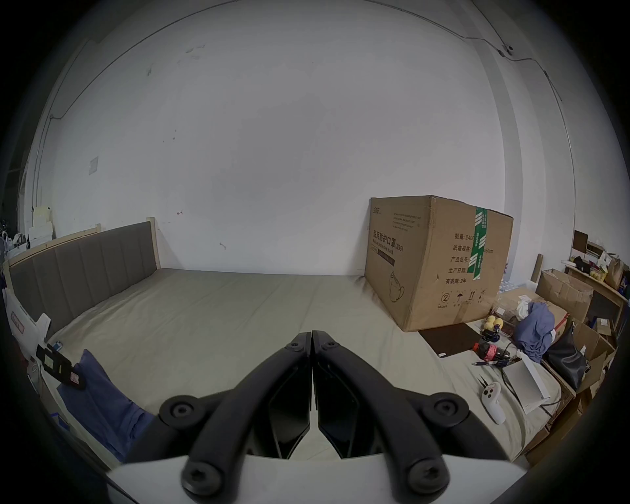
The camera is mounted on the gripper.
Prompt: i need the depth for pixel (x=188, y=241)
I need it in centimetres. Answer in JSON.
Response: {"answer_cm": 109.4}

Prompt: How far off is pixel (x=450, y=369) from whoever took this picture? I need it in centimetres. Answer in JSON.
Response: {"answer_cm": 39.9}

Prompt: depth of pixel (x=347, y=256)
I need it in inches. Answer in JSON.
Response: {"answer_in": 46.4}

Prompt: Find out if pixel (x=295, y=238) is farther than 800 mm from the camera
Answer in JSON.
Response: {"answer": true}

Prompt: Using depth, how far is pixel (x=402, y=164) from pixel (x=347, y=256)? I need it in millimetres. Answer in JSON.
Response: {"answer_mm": 705}

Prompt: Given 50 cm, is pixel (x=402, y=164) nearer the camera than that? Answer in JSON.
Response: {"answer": false}

